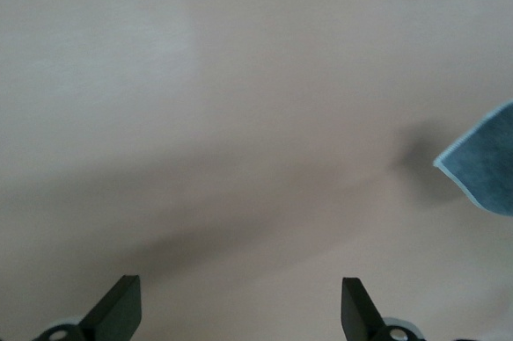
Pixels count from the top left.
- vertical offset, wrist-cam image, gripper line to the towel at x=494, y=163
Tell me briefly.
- Go 3.1cm up.
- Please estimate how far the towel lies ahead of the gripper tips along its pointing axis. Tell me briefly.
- About 26.2cm along the axis.
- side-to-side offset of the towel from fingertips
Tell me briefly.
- 29.8cm to the right to line up with the towel.
